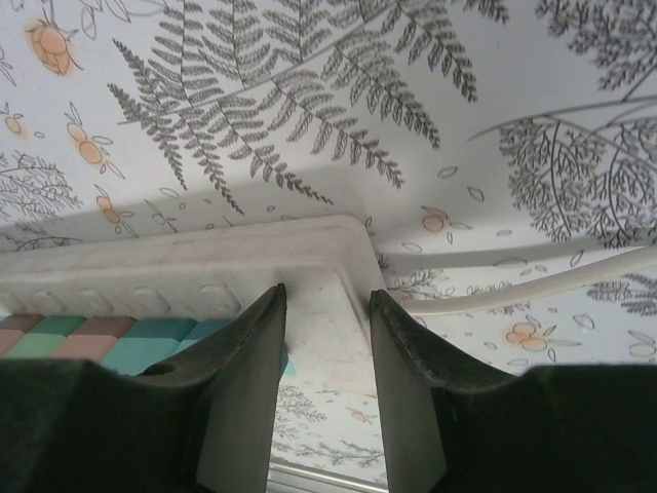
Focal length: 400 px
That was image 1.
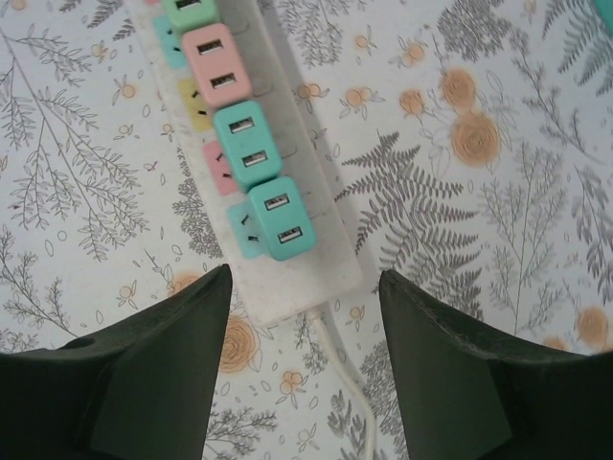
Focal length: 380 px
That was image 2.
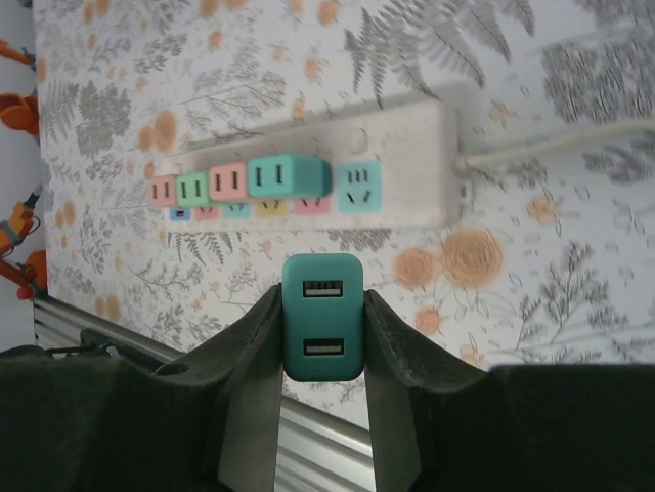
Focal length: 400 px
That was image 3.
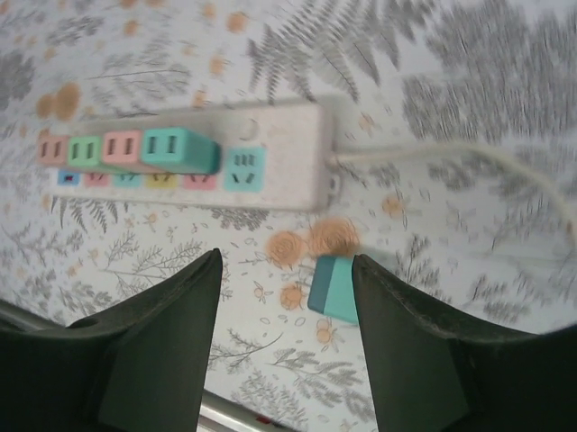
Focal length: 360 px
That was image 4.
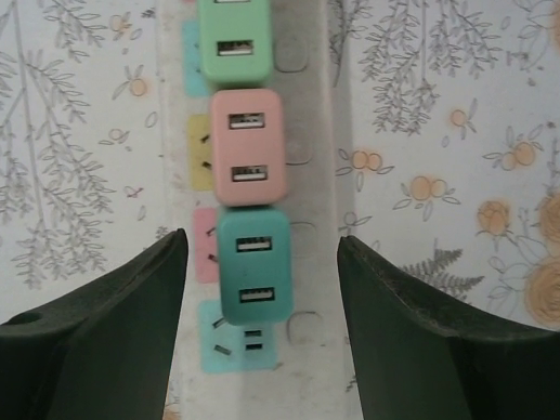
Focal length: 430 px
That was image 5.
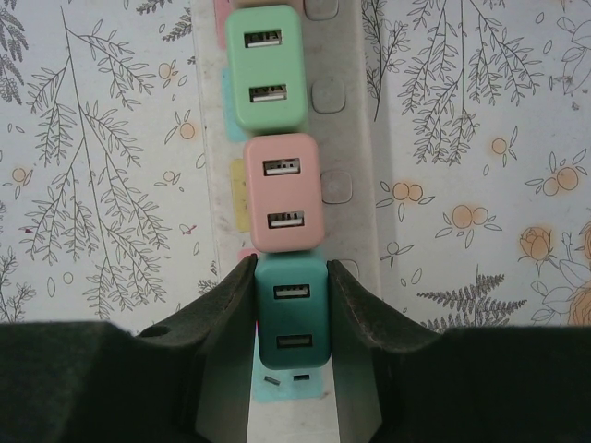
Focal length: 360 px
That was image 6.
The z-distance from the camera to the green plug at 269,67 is 0.12 m.
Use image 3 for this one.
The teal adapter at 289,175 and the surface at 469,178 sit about 0.12 m from each other.
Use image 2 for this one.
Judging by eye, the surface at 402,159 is 0.28 m from the camera.
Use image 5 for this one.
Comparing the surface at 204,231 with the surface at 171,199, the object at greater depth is the surface at 171,199.
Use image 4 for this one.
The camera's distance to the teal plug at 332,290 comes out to 0.24 m.
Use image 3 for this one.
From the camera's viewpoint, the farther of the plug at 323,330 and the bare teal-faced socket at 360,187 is the bare teal-faced socket.
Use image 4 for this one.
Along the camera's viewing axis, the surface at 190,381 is 0.10 m out.
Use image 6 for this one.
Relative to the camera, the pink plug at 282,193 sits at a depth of 0.12 m.
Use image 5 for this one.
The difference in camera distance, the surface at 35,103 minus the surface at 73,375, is 0.15 m.
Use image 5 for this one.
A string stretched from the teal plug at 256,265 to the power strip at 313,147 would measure 0.07 m.
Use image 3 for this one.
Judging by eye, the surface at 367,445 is 0.33 m from the camera.
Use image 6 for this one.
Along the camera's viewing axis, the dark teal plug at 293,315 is 0.12 m out.
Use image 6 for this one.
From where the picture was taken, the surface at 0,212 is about 0.20 m away.
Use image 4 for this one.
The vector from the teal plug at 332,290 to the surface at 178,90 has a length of 0.25 m.
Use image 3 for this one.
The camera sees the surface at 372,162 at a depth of 0.27 m.
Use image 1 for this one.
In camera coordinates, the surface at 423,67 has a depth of 0.12 m.
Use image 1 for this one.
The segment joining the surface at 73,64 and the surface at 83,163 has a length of 0.05 m.
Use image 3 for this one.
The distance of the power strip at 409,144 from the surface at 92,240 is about 0.52 m.
